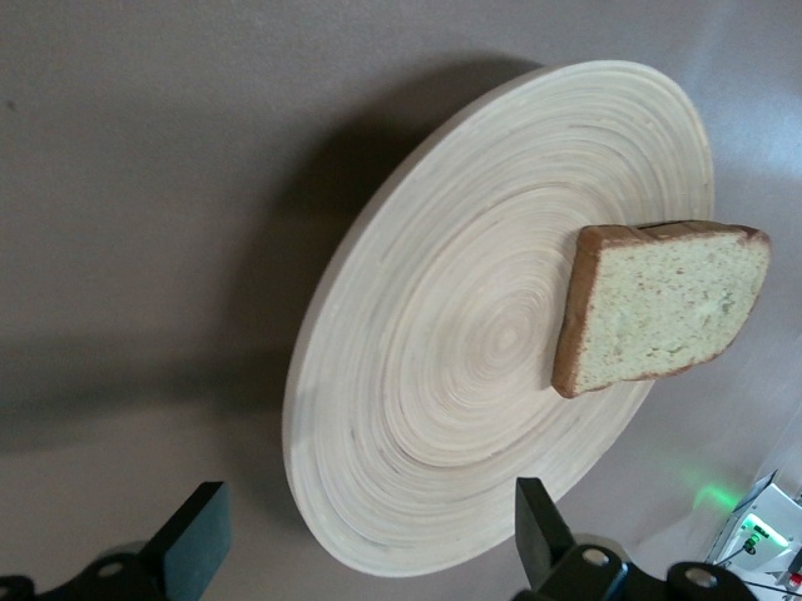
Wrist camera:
Q: Where does the bread lie, in m, relative to the point between the gripper's closed fingertips? Use camera axes x right, y down, z forward.
A: [0.169, -0.069, 0.136]
